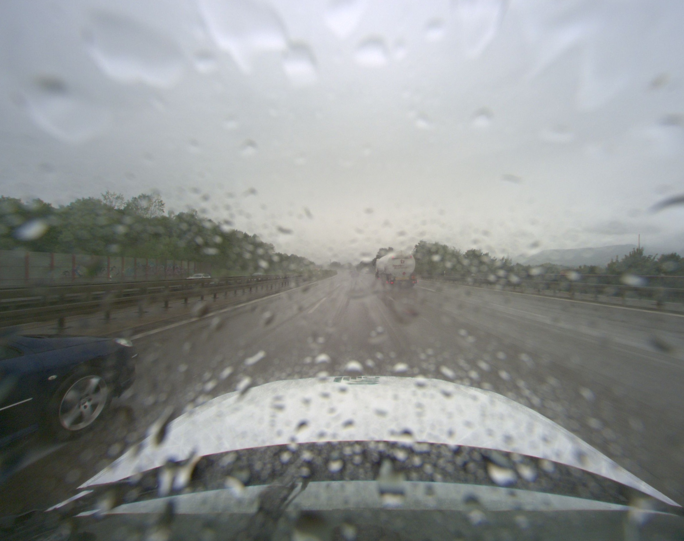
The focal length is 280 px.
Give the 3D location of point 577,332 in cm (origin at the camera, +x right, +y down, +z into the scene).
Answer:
(569, 147, 655)

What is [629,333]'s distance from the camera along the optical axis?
20.5 feet

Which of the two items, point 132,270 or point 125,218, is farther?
point 125,218

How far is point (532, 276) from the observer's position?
18.7 m

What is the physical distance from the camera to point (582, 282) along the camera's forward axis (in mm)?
14334

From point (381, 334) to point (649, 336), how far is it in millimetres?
5748

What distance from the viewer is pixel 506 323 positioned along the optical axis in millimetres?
7870

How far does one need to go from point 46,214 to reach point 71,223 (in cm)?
398

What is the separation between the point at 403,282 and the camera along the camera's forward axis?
74.7ft

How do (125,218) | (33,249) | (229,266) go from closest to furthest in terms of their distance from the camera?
(33,249), (125,218), (229,266)

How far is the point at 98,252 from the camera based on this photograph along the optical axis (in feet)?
138

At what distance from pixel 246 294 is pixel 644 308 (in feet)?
65.9

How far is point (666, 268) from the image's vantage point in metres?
63.1

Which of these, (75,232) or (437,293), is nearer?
(437,293)

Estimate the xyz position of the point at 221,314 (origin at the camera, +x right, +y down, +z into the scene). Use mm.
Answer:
(-4684, 1711, 11250)

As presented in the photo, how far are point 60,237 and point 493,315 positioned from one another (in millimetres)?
63082

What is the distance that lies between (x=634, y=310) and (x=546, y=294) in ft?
17.4

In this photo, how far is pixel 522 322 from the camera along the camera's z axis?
770 centimetres

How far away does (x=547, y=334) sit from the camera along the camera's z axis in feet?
21.2

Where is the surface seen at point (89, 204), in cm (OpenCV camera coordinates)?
(-5575, -1442, 6474)

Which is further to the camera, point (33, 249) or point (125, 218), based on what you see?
point (125, 218)

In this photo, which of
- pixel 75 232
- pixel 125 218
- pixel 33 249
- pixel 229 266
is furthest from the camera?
pixel 229 266

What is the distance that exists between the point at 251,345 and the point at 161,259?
55082mm
